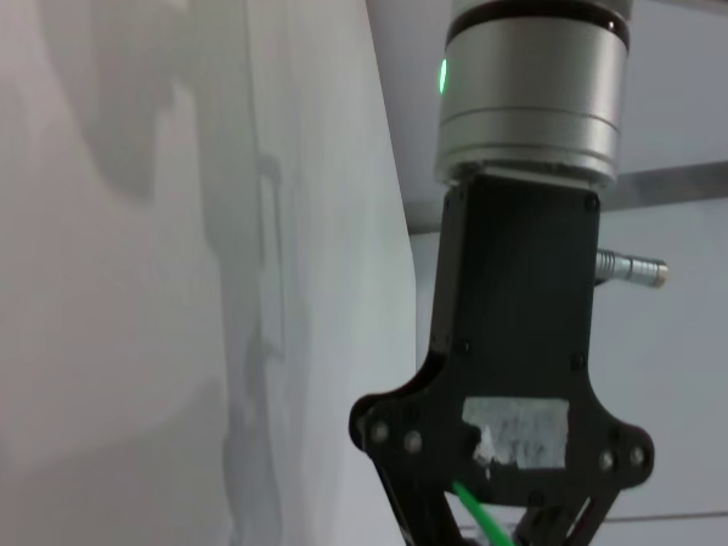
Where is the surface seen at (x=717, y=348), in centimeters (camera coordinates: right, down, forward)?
(37.4, 8.0, 77.6)

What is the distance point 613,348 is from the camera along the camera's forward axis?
31.30 inches

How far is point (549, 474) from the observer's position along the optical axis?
0.594 ft

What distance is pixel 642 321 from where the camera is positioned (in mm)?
806

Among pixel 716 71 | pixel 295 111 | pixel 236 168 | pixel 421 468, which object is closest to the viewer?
pixel 421 468

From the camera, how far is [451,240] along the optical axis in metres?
0.193

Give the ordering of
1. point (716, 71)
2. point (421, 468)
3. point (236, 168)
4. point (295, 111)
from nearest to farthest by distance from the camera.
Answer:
1. point (421, 468)
2. point (236, 168)
3. point (295, 111)
4. point (716, 71)

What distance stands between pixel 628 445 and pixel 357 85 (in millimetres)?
445

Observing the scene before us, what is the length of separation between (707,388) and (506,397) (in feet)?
2.169

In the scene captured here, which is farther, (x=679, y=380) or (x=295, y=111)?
(x=679, y=380)

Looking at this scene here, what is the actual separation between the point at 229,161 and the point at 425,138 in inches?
21.54

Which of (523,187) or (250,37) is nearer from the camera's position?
(523,187)

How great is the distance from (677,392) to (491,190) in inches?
25.85

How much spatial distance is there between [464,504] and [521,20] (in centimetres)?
12.0

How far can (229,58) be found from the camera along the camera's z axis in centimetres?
26.5

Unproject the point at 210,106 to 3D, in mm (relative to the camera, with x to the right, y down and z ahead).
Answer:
(-50, -54, 243)

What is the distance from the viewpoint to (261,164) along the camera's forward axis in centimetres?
29.4

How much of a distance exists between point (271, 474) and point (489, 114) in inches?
6.21

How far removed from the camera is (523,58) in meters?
0.184

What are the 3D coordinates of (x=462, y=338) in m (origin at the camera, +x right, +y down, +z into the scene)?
(0.024, 0.016, 0.182)

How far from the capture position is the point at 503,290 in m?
0.184

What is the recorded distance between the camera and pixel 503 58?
186mm

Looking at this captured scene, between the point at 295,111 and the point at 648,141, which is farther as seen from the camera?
the point at 648,141
